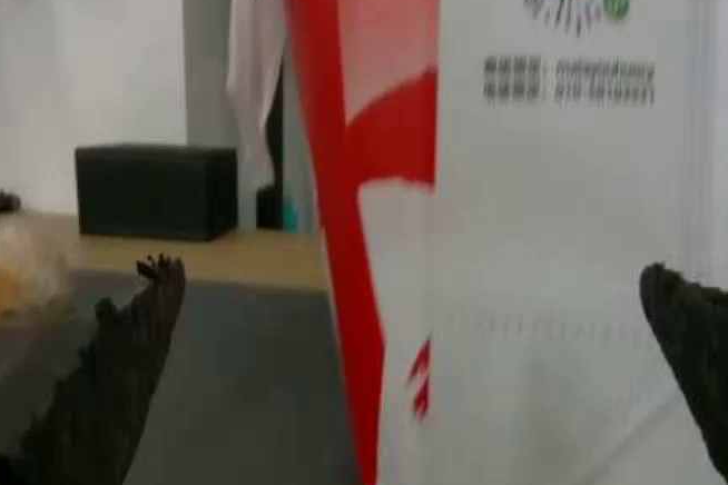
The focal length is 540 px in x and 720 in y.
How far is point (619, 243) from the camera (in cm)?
20.3
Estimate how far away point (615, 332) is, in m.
0.207
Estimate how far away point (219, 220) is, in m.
0.811
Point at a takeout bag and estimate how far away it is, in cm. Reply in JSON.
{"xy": [561, 441], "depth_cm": 21.5}
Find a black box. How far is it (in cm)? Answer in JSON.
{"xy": [138, 190], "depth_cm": 76.6}
